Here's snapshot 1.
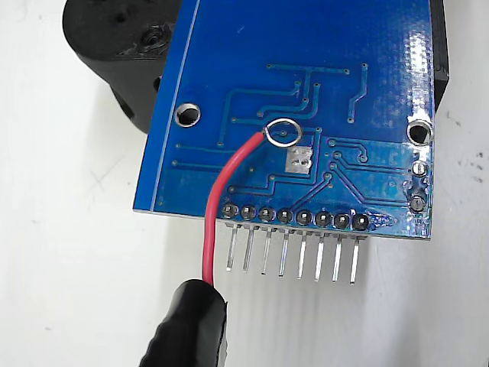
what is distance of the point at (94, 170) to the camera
249mm
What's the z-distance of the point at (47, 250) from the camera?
240mm
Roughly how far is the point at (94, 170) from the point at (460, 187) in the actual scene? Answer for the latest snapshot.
173mm
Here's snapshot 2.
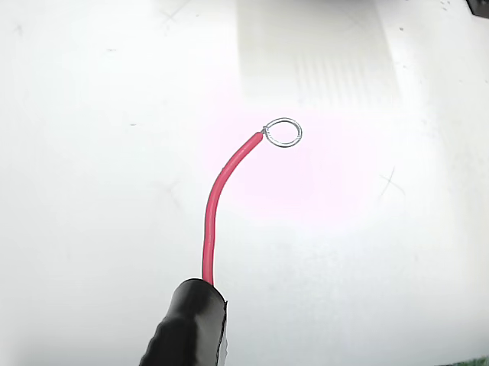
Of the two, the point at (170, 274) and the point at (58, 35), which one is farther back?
the point at (58, 35)
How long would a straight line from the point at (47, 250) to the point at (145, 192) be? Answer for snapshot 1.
113mm
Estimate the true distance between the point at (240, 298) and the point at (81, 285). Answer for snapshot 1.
77mm
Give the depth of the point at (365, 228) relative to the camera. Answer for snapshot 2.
250mm
